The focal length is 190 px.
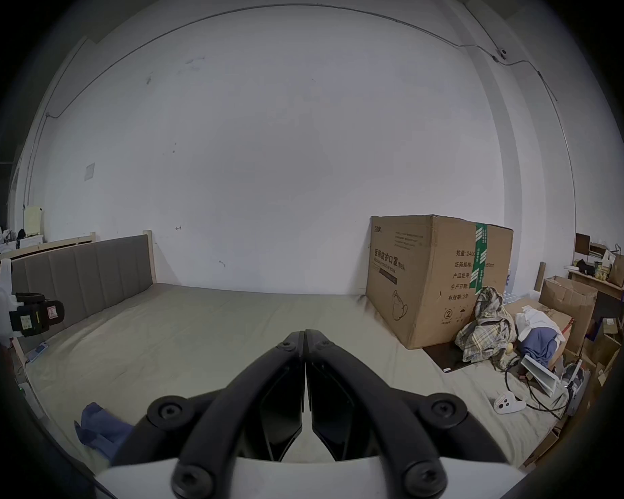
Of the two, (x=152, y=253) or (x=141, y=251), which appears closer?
(x=141, y=251)

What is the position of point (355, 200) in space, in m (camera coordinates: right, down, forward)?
(0.263, -0.295, 1.115)

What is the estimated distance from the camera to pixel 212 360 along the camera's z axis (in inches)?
19.63

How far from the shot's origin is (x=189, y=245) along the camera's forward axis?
3.640 ft

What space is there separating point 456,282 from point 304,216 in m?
0.854

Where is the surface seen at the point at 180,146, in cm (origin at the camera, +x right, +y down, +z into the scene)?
(-91.4, -71.6, 100.0)

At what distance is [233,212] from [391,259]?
92.6cm

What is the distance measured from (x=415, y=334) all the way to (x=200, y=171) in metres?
1.445

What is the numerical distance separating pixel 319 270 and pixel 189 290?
2.806ft

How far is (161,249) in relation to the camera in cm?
109.7

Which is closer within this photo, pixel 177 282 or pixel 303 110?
pixel 303 110

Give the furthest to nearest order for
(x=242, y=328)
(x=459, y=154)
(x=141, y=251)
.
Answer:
(x=459, y=154) > (x=141, y=251) > (x=242, y=328)

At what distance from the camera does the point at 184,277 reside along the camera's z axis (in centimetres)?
113.6

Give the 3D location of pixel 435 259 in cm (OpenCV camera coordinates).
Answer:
(41.3, 3.3, 55.5)

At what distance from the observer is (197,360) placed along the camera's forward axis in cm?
48.4

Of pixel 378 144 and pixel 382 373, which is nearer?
pixel 382 373

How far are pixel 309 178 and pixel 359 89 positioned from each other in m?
0.768

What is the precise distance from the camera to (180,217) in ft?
3.537

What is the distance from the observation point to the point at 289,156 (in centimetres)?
105.8

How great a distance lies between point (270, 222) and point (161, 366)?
0.915 metres

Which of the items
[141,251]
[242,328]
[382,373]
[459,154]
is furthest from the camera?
[459,154]

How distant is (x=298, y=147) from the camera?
105.2cm

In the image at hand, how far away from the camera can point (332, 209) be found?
111.8cm
